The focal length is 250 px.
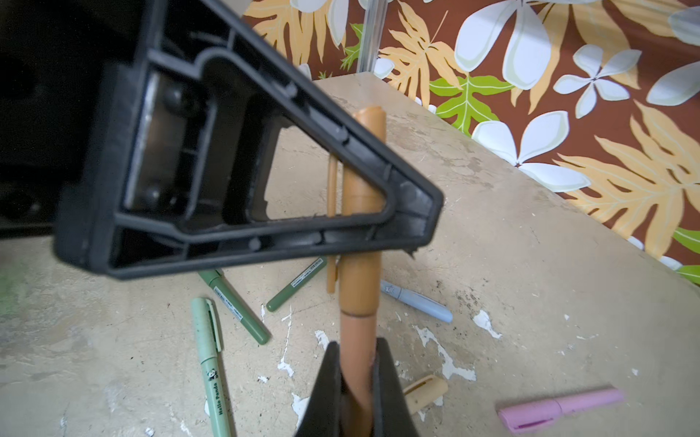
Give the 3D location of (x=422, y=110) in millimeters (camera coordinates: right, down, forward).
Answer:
(173, -236, 582)

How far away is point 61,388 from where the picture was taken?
19.0 centimetres

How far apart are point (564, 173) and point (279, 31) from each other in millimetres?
631

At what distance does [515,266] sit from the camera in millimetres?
329

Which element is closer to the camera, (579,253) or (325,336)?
(325,336)

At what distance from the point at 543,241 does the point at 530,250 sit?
0.126 feet

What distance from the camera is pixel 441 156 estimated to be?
0.470m

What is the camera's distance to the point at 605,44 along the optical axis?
1.208 feet

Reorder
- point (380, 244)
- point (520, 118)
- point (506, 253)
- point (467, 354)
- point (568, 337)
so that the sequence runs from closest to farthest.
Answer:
1. point (380, 244)
2. point (467, 354)
3. point (568, 337)
4. point (506, 253)
5. point (520, 118)

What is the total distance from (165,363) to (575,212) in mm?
597

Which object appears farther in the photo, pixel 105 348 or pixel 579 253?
pixel 579 253

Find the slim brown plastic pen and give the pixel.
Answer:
(354,332)

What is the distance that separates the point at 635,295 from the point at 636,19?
355 millimetres

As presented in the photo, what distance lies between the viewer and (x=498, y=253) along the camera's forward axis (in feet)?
1.114

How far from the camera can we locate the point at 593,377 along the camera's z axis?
0.253 m

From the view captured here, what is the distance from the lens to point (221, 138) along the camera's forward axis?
64 millimetres

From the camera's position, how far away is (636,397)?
248mm

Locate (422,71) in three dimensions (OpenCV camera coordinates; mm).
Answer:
(179, -337, 608)
